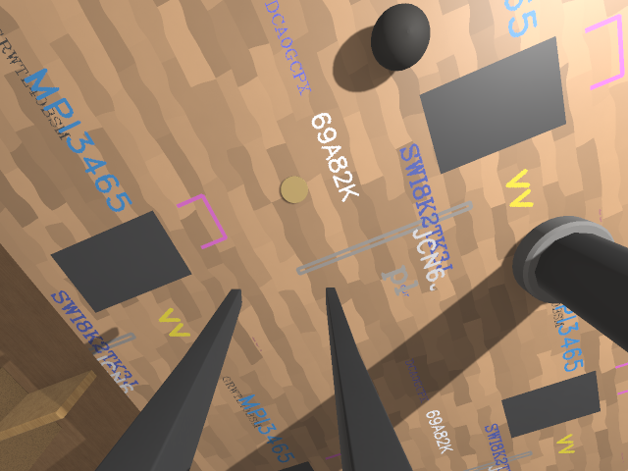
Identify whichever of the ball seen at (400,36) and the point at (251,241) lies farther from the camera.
The point at (251,241).
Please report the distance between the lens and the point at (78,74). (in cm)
Around 25.7 centimeters.
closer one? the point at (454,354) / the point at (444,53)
The point at (444,53).
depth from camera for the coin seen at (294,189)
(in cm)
Around 29.4 centimeters.
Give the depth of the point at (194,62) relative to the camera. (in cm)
Around 25.7 centimeters.
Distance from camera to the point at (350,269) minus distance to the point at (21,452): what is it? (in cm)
Around -90.4 centimeters.
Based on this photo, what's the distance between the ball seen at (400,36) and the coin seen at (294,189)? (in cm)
Around 14.4 centimeters.
